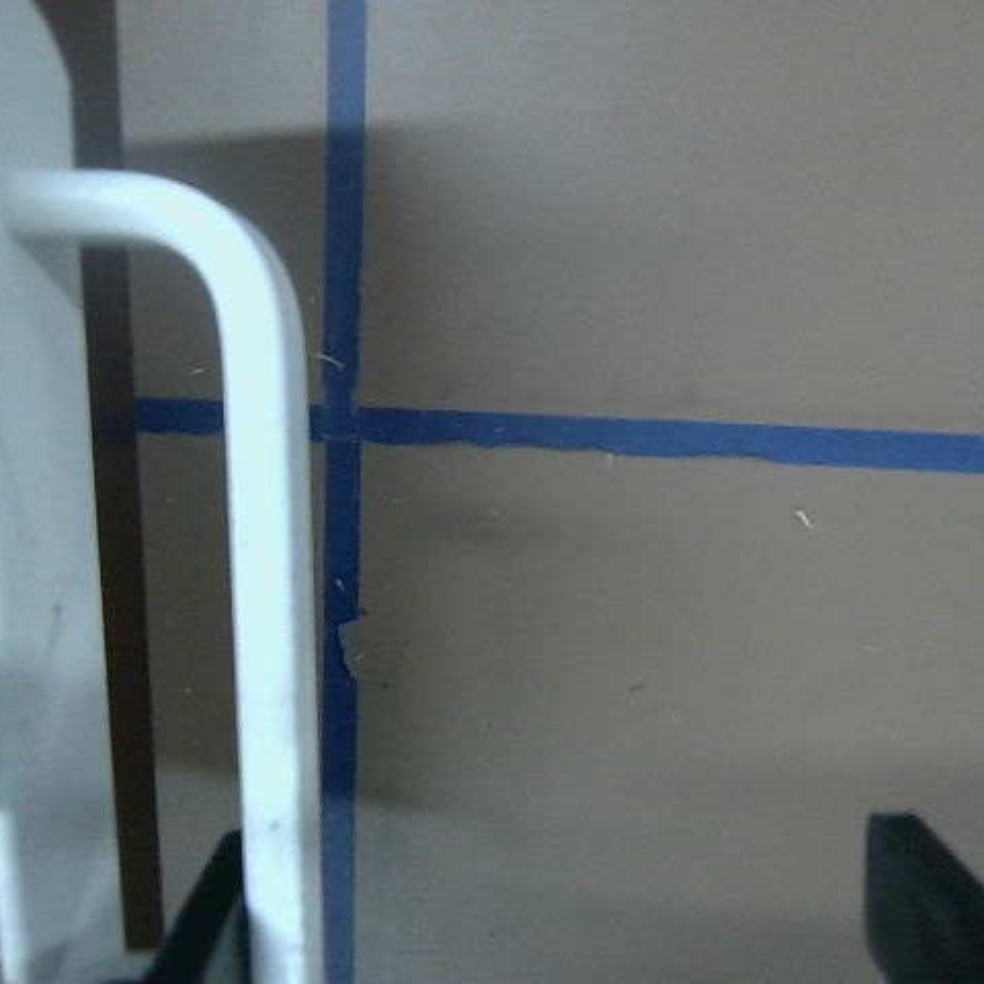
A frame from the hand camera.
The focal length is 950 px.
Shift needed to aim at the white bar handle near <269, 575>, excluding any forward motion? Use meters. Number only. Positive means right and down.

[-0.043, -0.050]

Report the depth value at the white bar handle near <269, 575>. Use meters. Number only.

0.130

